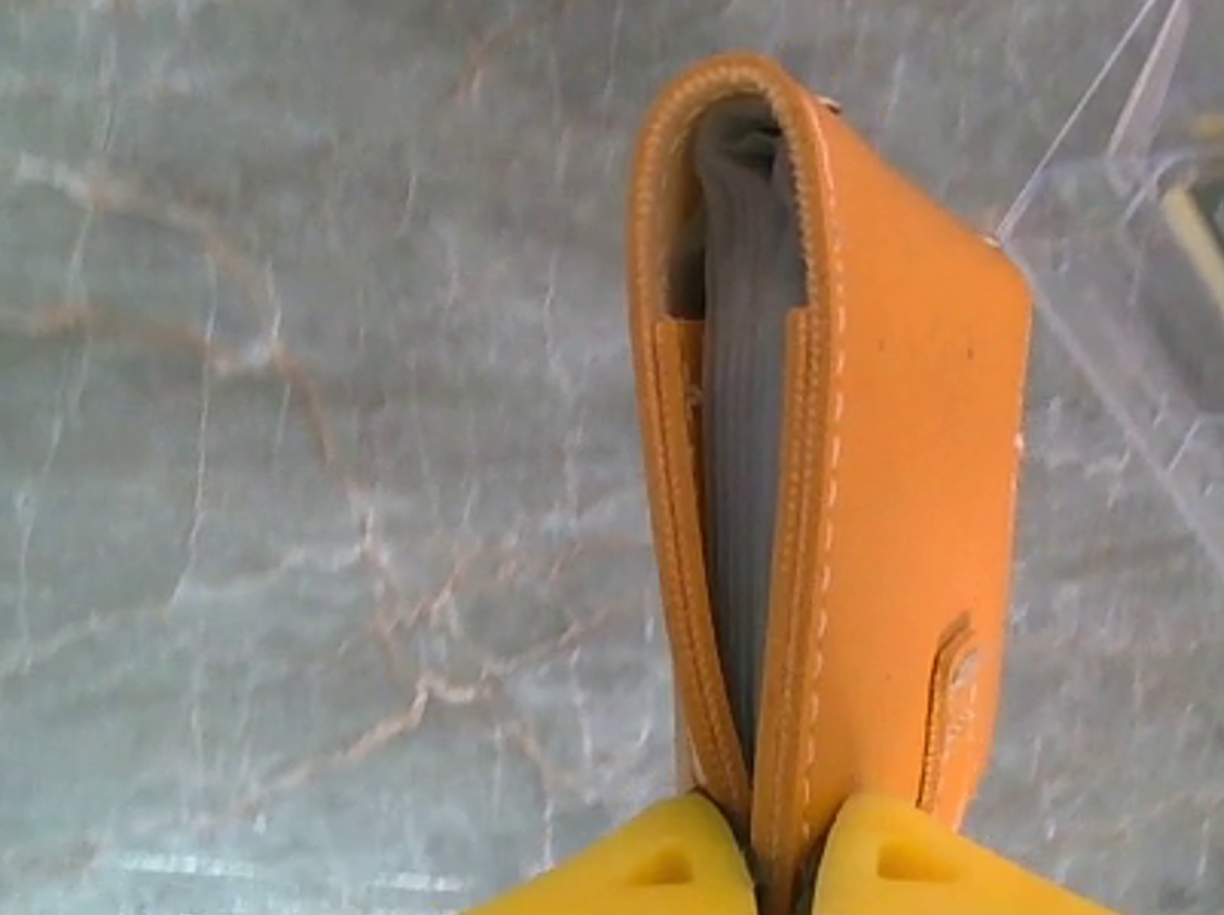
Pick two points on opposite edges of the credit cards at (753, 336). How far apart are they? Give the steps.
True size ≈ 4.3 cm
Edge pixels: (748, 111), (761, 696)
Size in pixels = √((761 − 748)² + (696 − 111)²) = 585 px
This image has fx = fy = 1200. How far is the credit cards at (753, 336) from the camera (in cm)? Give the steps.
Distance = focal length × true size ÷ size in pixels = 1200 × 4.3 ÷ 585 = 8.8 cm
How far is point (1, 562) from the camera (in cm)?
16.7
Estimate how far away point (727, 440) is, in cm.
9.2
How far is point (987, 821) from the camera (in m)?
0.316
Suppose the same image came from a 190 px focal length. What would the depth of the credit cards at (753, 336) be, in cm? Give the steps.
Distance = focal length × true size ÷ size in pixels = 190 × 4.3 ÷ 585 = 1.4 cm
